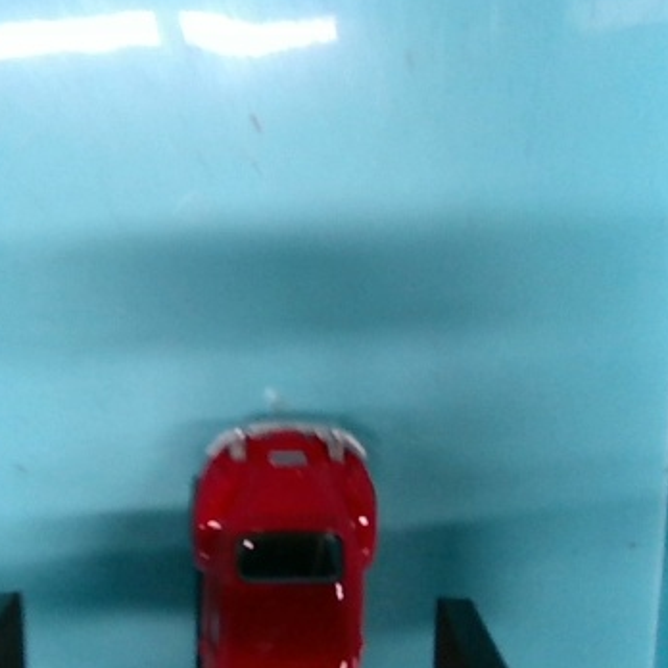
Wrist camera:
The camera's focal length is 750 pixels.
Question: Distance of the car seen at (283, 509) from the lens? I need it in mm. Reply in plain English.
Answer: 167 mm.

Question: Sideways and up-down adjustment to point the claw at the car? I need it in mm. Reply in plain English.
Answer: Move 10 mm to the right and 24 mm up to align with the car.

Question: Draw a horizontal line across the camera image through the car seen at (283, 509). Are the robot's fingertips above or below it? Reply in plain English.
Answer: In the camera image, the robot's fingertips are below the car seen at (283, 509).

